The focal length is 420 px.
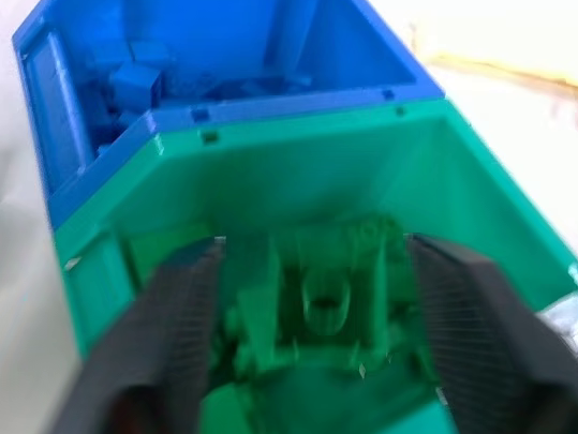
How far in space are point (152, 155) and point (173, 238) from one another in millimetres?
38

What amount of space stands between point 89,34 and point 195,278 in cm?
18.8

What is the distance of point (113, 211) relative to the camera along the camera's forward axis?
141 millimetres

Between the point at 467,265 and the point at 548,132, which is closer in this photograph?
the point at 467,265

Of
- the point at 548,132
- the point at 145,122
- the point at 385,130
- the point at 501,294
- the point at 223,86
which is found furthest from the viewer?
the point at 548,132

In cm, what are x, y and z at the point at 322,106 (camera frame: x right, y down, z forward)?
(1.4, -4.5, 17.2)

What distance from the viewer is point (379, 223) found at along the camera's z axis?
218mm

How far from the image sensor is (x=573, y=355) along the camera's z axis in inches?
2.38

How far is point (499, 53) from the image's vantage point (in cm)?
39.5

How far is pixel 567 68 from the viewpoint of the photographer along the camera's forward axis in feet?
1.357

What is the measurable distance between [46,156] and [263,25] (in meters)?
0.147

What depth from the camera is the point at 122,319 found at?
68 mm

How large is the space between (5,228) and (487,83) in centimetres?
38.6

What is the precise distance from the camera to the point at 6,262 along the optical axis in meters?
0.190

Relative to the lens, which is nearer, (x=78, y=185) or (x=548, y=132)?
(x=78, y=185)

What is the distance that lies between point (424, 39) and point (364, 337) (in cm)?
31.1

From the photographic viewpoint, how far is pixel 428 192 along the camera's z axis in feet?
0.706

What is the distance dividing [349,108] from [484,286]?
0.123 m

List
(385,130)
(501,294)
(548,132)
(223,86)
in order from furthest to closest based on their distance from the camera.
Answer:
(548,132) > (223,86) > (385,130) > (501,294)

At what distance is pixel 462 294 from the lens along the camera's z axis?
7.1 centimetres

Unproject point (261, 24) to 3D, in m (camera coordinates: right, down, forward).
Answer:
(-0.017, -0.115, 0.251)

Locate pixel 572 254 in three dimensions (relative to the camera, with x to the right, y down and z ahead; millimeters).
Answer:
(115, 15, 169)
